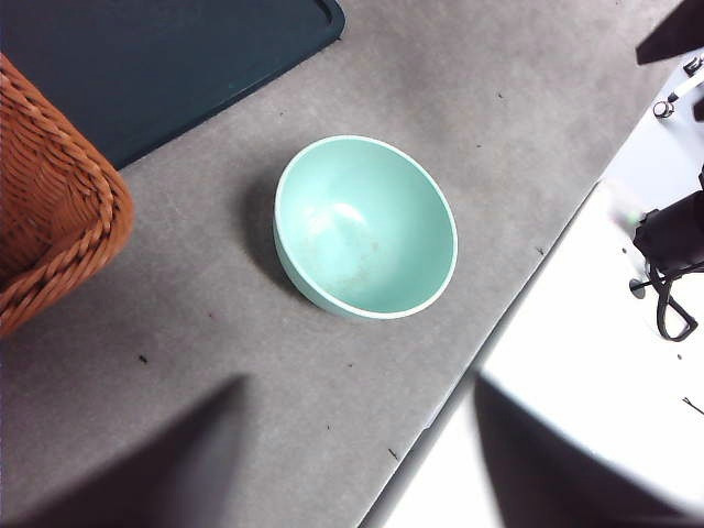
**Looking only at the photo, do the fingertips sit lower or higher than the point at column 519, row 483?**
higher

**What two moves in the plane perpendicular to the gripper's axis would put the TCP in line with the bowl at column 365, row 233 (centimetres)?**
right 0.3 / down 3.4

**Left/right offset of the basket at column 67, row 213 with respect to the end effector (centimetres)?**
left 14.6

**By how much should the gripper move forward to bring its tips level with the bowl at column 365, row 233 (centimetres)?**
24.1

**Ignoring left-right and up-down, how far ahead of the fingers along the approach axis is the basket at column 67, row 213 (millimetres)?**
137

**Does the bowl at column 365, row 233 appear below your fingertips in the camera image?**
no

